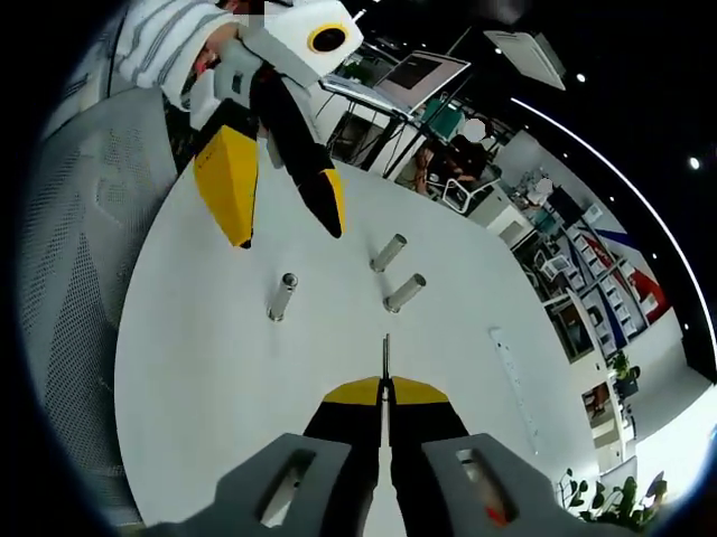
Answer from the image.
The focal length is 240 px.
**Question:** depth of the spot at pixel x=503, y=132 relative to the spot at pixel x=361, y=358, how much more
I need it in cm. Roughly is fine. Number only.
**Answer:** 432

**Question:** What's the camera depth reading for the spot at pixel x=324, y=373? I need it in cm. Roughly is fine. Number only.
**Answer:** 21

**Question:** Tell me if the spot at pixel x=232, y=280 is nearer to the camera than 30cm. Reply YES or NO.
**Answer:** YES.

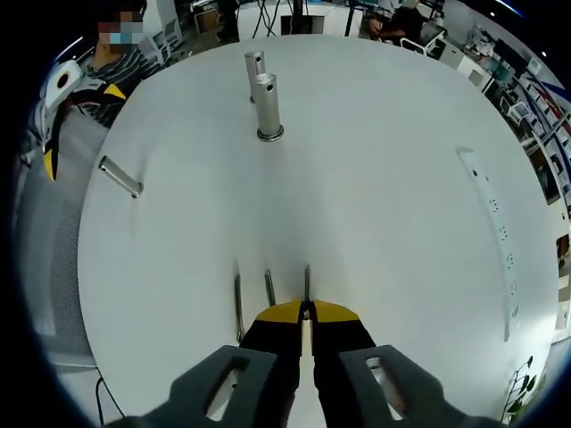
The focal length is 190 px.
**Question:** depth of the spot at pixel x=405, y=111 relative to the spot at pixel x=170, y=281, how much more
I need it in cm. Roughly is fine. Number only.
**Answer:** 7

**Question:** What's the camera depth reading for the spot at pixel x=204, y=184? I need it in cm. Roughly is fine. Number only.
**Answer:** 15

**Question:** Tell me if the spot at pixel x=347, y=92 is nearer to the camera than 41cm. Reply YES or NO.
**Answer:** YES.

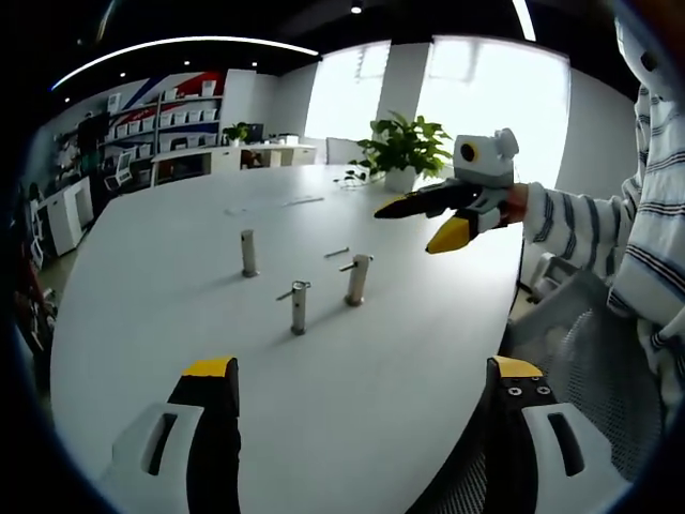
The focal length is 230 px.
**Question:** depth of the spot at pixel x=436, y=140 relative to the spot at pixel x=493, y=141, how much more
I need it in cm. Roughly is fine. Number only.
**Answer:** 61

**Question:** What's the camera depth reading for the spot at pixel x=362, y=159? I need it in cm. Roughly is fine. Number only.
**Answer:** 187

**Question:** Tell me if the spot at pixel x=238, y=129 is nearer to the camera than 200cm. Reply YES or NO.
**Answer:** NO.

